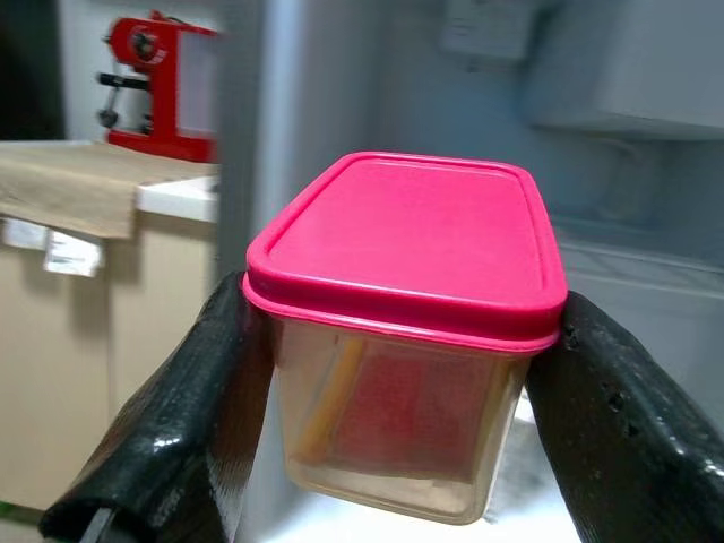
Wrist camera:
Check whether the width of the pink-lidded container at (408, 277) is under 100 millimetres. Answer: Yes.
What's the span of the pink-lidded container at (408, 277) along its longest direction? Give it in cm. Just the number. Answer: 10.1
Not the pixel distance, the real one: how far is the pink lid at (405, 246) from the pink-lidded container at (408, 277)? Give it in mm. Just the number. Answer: 15
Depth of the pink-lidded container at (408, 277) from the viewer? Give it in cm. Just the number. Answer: 7.9
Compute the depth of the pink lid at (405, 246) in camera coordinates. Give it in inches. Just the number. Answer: 3.6
